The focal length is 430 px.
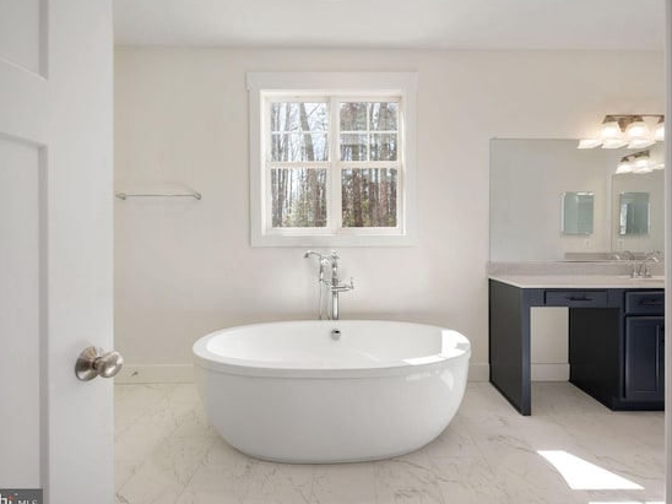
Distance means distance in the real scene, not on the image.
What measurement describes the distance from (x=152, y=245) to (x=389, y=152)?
194cm

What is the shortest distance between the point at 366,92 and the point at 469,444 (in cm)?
250

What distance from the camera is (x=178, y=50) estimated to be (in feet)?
10.7

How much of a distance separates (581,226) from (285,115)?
8.00ft

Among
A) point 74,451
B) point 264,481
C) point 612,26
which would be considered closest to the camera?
point 74,451

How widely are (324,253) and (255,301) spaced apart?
63 centimetres

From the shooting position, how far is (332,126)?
3.37 meters

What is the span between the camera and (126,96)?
3.27 meters

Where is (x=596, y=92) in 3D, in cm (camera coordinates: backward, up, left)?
(-322, 121, -197)

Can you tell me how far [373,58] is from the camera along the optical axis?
324 centimetres

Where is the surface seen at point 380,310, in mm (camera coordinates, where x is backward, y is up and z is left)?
(-3296, -449, -344)

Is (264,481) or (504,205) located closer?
(264,481)

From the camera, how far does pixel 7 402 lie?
23.4 inches

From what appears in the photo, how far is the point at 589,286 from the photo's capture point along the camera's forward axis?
266 cm

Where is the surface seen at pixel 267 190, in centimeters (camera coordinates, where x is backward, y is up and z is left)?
(-339, 48, 53)

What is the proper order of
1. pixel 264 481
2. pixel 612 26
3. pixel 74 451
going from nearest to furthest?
pixel 74 451
pixel 264 481
pixel 612 26

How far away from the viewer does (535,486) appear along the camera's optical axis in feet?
6.02

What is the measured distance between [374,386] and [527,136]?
7.78 feet

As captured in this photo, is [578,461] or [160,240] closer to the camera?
[578,461]

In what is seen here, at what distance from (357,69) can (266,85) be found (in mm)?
686

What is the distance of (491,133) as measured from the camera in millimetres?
3251

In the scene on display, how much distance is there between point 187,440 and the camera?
2325 millimetres

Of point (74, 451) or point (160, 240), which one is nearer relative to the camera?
point (74, 451)
